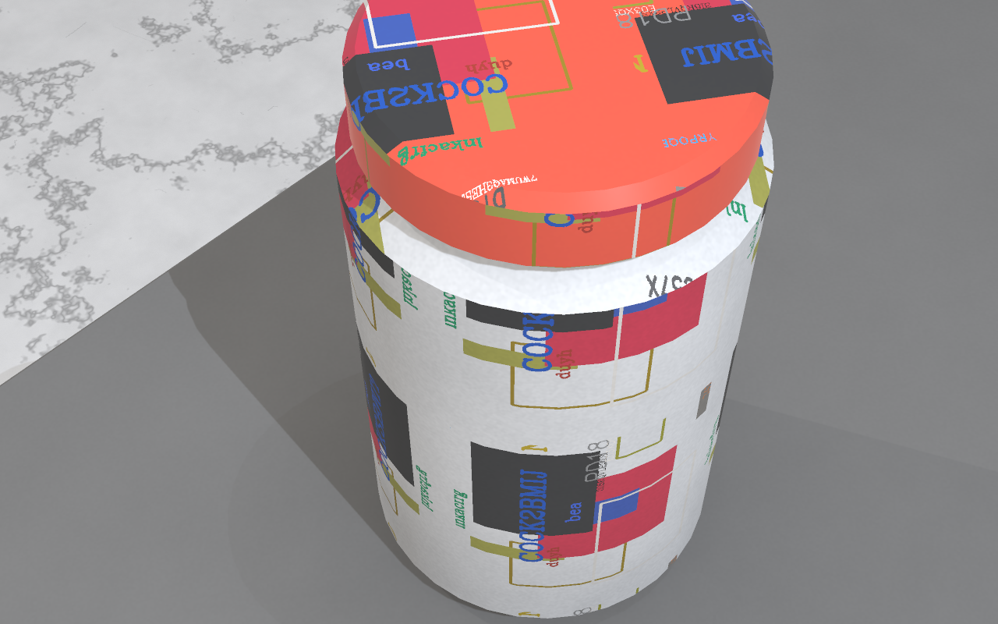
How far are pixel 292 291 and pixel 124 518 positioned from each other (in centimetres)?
6.7

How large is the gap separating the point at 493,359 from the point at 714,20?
0.059m

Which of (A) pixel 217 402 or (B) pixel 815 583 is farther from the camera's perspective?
(A) pixel 217 402

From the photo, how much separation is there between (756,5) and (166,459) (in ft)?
0.674

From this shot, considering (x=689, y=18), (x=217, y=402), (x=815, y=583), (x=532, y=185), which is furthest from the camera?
(x=217, y=402)

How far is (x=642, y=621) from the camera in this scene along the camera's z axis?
0.925 ft

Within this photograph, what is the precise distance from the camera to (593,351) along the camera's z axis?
0.208 metres

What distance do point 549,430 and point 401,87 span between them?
0.059 meters

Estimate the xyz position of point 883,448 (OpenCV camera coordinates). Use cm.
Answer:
(8.3, 2.9, 30.6)

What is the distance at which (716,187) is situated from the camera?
0.197m

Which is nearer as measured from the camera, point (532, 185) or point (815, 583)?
point (532, 185)

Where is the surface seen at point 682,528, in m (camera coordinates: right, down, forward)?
(0.035, 0.041, 0.274)

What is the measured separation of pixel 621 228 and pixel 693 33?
3.5 centimetres

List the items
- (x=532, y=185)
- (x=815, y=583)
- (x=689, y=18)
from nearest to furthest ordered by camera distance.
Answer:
(x=532, y=185) < (x=689, y=18) < (x=815, y=583)

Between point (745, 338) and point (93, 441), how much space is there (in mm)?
146

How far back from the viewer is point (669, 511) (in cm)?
26.0

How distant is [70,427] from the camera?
310mm

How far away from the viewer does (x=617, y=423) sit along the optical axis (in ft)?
0.739

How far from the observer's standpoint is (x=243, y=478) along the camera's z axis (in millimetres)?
302

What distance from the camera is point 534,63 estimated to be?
0.667 ft

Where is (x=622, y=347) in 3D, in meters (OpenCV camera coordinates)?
(0.018, 0.005, 0.209)

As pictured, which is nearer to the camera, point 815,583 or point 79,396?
point 815,583

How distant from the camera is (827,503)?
298 mm
